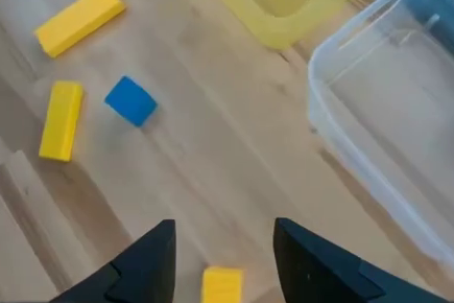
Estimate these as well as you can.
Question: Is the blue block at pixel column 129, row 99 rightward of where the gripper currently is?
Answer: no

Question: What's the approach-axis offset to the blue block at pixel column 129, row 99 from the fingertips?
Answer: About 20.8 centimeters.

